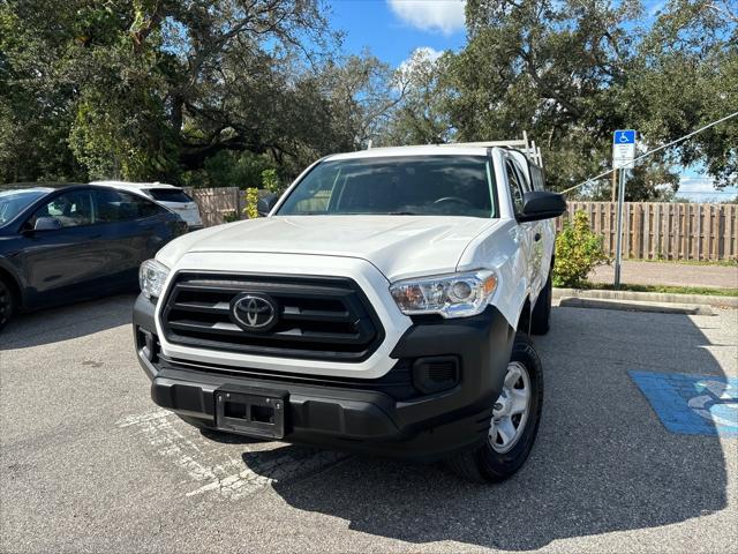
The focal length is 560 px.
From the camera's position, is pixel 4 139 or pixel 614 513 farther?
pixel 4 139

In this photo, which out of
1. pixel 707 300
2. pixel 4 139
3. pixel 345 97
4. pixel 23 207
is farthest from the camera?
pixel 345 97

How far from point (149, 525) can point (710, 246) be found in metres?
14.8

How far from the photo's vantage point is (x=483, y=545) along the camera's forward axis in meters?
2.62

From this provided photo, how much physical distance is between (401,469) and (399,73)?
1622 inches

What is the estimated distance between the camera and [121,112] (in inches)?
711

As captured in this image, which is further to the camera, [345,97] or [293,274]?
[345,97]

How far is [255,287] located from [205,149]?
27309 millimetres

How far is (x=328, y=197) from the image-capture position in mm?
4465

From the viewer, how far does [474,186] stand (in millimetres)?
3986

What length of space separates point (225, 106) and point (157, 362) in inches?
931

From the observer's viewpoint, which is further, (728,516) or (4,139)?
(4,139)

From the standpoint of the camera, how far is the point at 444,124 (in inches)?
969

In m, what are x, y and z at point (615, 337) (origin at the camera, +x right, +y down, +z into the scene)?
(2.81, 0.69, 6.40)

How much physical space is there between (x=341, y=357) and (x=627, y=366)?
383 centimetres

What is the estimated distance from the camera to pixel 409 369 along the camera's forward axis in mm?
2488

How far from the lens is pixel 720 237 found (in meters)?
13.8

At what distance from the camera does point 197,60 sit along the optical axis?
20.5m

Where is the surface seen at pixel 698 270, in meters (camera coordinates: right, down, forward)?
(6.90, -0.13, 11.77)

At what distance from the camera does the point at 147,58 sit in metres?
18.2

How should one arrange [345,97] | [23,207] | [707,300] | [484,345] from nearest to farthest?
[484,345]
[23,207]
[707,300]
[345,97]

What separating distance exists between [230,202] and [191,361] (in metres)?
19.0

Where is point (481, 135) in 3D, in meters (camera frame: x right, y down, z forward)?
(4.44, -5.58, 22.17)
